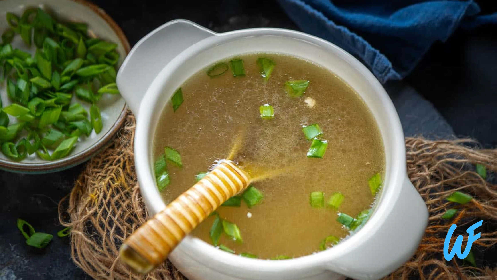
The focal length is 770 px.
> Estimate the true distance between the bowl handle at 155,57 and the chopped green onion at 92,70.
about 108 mm
> which one is more distant the bowl handle at 155,57 or the spot at pixel 408,22
the spot at pixel 408,22
> Compute the depth of the chopped green onion at 92,70 in camera coordinates.
about 506 mm
> Looking at this photo, what's the depth of the spot at pixel 283,239?
about 386 mm
> How far does the spoon handle at 182,217 lie from the point of view of this shot?
about 351 mm
